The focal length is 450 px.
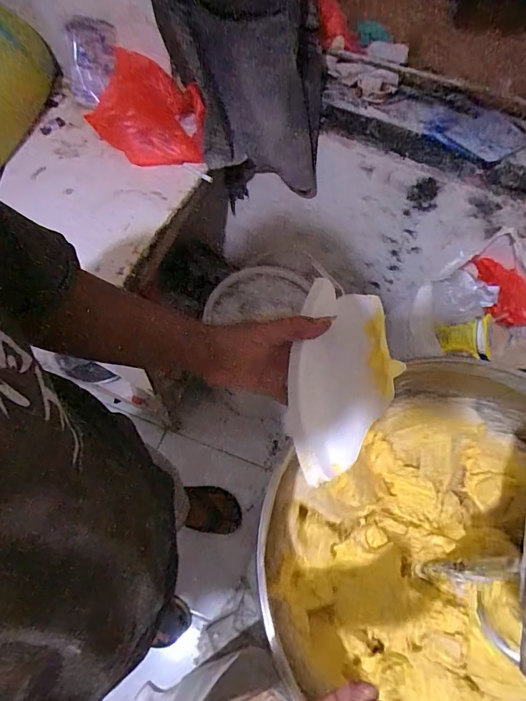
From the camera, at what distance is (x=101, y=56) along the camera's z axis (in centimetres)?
80.8

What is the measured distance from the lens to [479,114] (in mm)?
750

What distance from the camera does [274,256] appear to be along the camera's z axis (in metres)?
1.11

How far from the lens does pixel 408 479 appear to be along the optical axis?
26.78 inches

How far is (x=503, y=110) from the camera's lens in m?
0.77

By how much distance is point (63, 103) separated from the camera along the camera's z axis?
2.795 ft

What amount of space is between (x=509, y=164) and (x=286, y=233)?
18.31 inches

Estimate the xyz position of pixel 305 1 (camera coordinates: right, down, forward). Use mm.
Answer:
(65, -536, 682)

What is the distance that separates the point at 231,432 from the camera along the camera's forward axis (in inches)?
51.12

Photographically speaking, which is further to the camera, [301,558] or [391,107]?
[391,107]

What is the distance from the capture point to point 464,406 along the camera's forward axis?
658mm

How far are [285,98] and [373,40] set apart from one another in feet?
0.54

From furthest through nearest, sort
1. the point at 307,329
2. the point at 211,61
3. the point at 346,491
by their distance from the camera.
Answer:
the point at 211,61
the point at 346,491
the point at 307,329

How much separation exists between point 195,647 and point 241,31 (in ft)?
4.13

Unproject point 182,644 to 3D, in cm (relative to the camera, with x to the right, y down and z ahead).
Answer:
(-19.4, 70.9, 107.4)

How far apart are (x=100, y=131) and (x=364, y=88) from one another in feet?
1.56

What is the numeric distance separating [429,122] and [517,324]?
1.298 feet

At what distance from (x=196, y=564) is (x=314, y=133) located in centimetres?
107.0

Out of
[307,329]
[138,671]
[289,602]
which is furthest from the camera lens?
[138,671]

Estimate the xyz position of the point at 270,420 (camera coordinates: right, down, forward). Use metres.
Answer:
(0.022, 0.204, 1.295)

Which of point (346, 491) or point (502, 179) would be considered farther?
point (502, 179)

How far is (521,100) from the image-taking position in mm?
745
